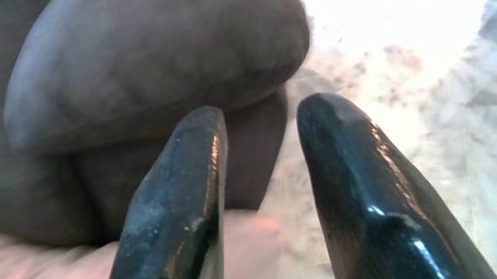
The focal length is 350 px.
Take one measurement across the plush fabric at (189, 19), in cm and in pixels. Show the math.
Real size ≈ 23.9 cm
Edges: (24, 45), (299, 3)
Size in pixels = √((299 − 24)² + (45 − 3)²) = 278 px
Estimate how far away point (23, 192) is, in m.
0.35
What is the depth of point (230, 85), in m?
0.26
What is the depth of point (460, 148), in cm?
86.3
